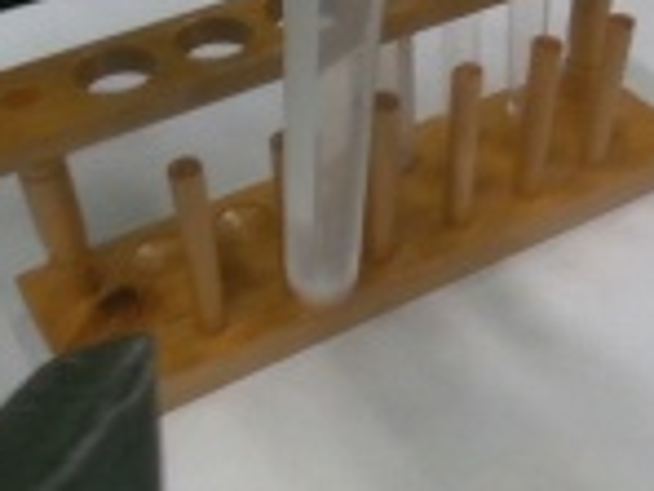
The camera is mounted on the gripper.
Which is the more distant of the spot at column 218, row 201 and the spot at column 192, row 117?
Of the spot at column 218, row 201 and the spot at column 192, row 117, the more distant from the viewpoint is the spot at column 192, row 117.
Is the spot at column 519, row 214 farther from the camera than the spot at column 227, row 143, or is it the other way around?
Between the spot at column 227, row 143 and the spot at column 519, row 214, the one that lies farther from the camera is the spot at column 227, row 143.
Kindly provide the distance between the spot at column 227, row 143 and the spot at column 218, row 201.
Measured point to point, the spot at column 227, row 143 and the spot at column 218, row 201 are 2 inches apart.
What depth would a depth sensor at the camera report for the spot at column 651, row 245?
By my estimate, the spot at column 651, row 245 is 13 inches from the camera.
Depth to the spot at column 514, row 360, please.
By my estimate, the spot at column 514, row 360 is 12 inches from the camera.
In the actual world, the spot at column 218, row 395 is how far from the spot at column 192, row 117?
The segment joining the spot at column 218, row 395 and the spot at column 192, row 117 has a length of 6 inches.
